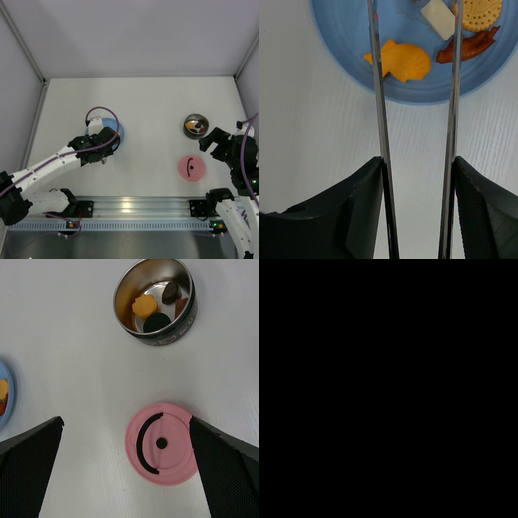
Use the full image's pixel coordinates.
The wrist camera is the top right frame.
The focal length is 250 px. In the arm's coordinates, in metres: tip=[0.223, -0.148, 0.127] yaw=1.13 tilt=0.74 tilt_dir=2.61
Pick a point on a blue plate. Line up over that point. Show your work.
Blue plate: at (336, 61)
Where the gripper would land: (409, 134)
Gap right in the image ≈ -0.066 m
Gap up in the image ≈ 0.072 m
Image right, in the arm's axes = (cos(yaw), sin(yaw)) = (cos(1.13), sin(1.13)) = (0.427, 0.904)
Image up, in the arm's axes = (-sin(yaw), cos(yaw)) = (-0.904, 0.427)
Move = gap right × image right + gap up × image up = -0.066 × (0.427, 0.904) + 0.072 × (-0.904, 0.427) = (-0.093, -0.029) m
Goal = tip + move = (0.223, -0.148) + (-0.093, -0.029) = (0.130, -0.177) m
Distance to move = √((-0.093)² + (-0.029)²) = 0.097 m
Already lined up (within 0.02 m)? 0.097 ≥ 0.02, so no
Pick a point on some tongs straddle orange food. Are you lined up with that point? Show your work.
Tongs straddle orange food: at (403, 62)
Where the gripper would land: (409, 134)
Gap right in the image ≈ -0.006 m
Gap up in the image ≈ 0.071 m
Image right, in the arm's axes = (cos(yaw), sin(yaw)) = (cos(1.13), sin(1.13)) = (0.427, 0.904)
Image up, in the arm's axes = (-sin(yaw), cos(yaw)) = (-0.904, 0.427)
Move = gap right × image right + gap up × image up = -0.006 × (0.427, 0.904) + 0.071 × (-0.904, 0.427) = (-0.067, 0.025) m
Goal = tip + move = (0.223, -0.148) + (-0.067, 0.025) = (0.156, -0.123) m
Distance to move = √((-0.067)² + 0.025²) = 0.072 m
Lined up (within 0.02 m)? 0.072 ≥ 0.02, so no
